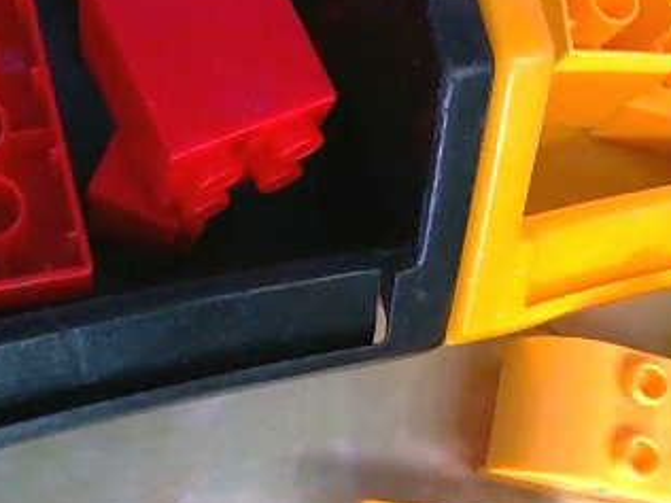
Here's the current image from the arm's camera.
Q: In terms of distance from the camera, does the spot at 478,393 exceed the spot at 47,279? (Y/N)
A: Y
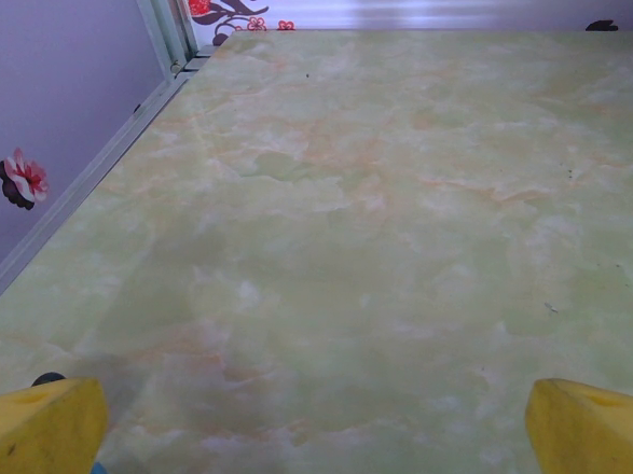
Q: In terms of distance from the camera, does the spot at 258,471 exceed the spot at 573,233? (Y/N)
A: N
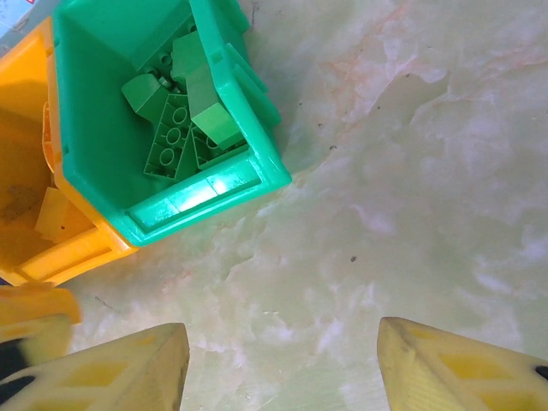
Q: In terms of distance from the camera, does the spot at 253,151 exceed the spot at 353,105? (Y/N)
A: N
